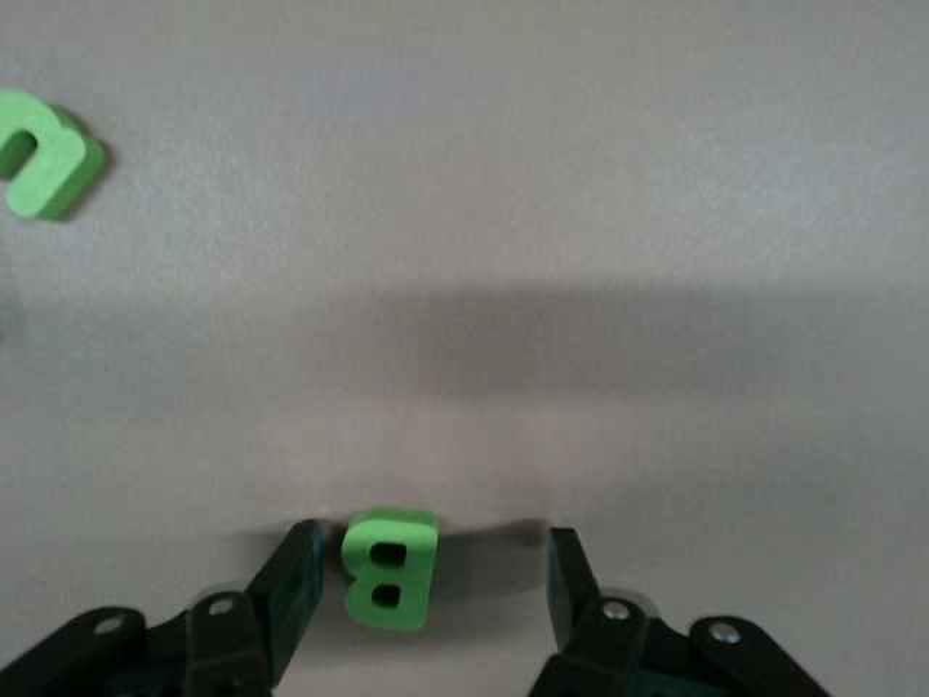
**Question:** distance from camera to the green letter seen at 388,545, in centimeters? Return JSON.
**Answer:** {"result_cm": 15.5}

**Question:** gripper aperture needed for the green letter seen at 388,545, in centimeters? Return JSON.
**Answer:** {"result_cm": 2.4}

